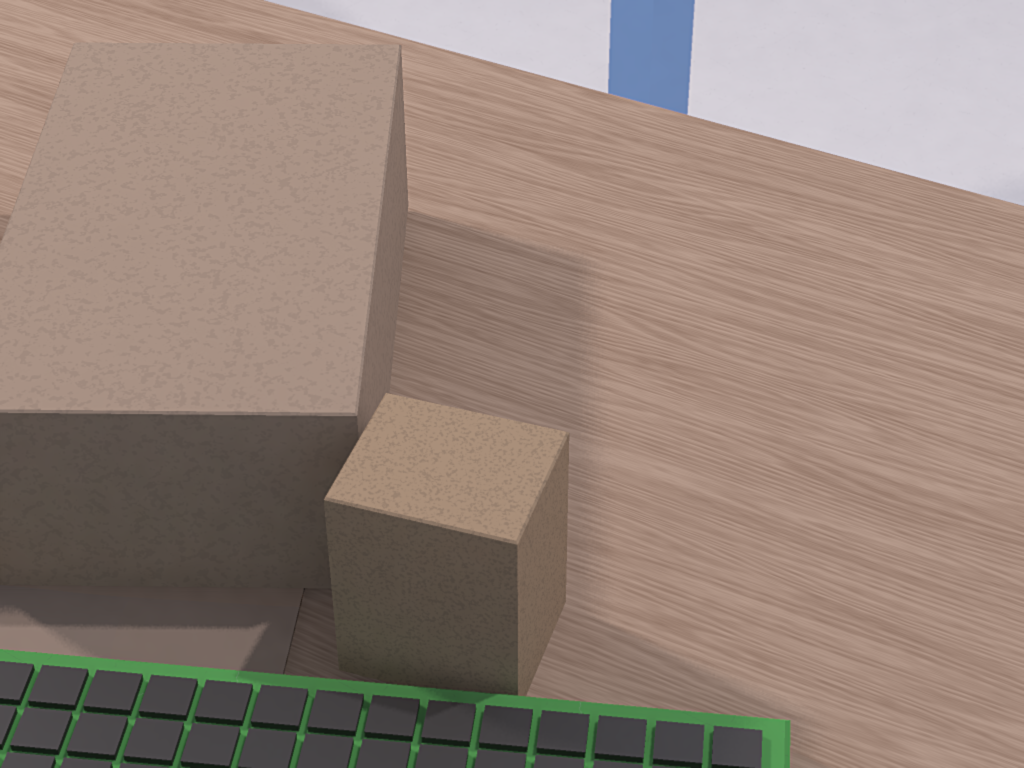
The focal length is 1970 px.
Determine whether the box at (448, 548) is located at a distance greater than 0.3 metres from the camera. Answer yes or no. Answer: Yes.
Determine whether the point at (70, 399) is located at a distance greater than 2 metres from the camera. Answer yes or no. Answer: No.
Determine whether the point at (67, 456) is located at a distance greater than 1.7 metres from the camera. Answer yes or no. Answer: No.
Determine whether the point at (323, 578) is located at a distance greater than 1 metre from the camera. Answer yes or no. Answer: No.
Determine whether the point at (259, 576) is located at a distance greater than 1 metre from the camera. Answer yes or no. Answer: No.
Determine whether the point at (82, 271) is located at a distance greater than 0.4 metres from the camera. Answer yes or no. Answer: Yes.
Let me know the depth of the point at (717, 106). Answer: 2.511 metres.
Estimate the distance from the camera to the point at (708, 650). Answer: 0.700 metres.
